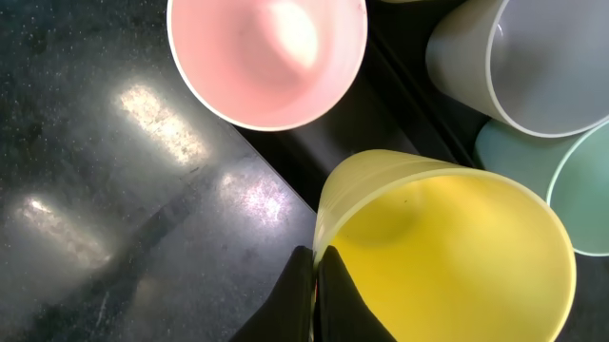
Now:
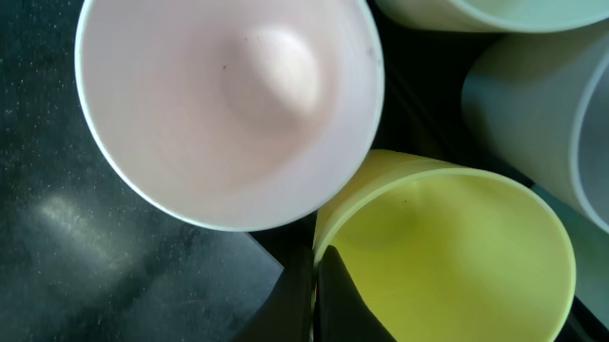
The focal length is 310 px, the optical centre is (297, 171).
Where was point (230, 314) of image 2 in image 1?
[244, 249]
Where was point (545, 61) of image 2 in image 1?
[476, 16]
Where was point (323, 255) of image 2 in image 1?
on the gripper
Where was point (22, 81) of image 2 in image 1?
[71, 47]
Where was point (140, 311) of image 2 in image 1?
[166, 249]
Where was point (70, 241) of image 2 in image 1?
[107, 188]
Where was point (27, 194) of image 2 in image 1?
[71, 146]
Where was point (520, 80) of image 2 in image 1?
[462, 32]
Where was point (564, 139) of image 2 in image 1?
[485, 62]
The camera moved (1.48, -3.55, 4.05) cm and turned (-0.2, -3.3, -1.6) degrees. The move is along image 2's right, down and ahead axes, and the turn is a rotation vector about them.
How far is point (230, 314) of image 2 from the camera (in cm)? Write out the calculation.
Same point in image 1: (244, 249)
Lens distortion: small
Without the rotation = (244, 249) rotated by (0.2, 3.3, 1.6) degrees = (260, 246)
Parallax in y = 246 − 314 = -68 px
Pixels from centre = 246 − 171 = 75 px
Depth = (focal length × move down − pixels from centre × move ahead) / parallax = (310 × (-3.55) − 75 × 4.05) / (-68) = (-1100.5 − 303.75) / (-68) = -1404.25 / (-68) = 20.7 cm
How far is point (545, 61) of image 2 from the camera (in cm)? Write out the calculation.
Same point in image 1: (476, 16)
Lens distortion: small
Without the rotation = (476, 16) rotated by (0.2, 3.3, 1.6) degrees = (506, 14)
Parallax in y = 14 − 61 = -47 px
Pixels from centre = 14 − 171 = -157 px
Depth = (focal length × move down − pixels from centre × move ahead) / parallax = (310 × (-3.55) − (-157) × 4.05) / (-47) = (-1100.5 − (-635.85)) / (-47) = -464.65 / (-47) = 9.9 cm
